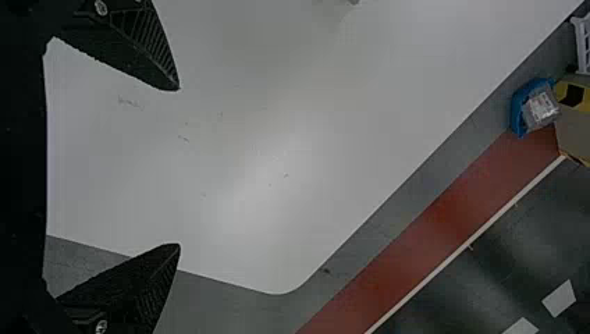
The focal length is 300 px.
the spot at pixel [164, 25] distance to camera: 21.0 cm
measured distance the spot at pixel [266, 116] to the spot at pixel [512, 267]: 399.2 cm
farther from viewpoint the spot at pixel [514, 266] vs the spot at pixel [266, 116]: The spot at pixel [514, 266]
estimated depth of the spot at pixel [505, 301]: 381.8 cm
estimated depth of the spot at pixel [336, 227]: 40.0 cm
